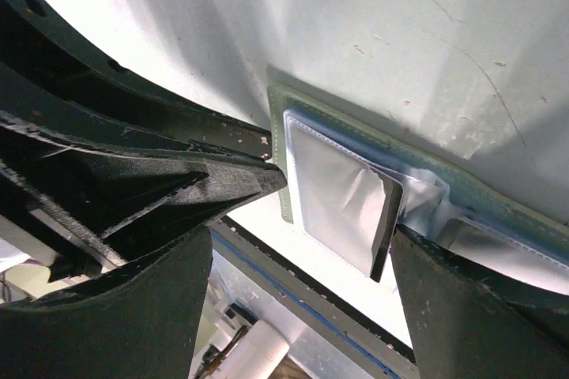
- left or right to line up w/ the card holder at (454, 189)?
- right
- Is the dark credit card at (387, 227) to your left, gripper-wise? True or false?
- false
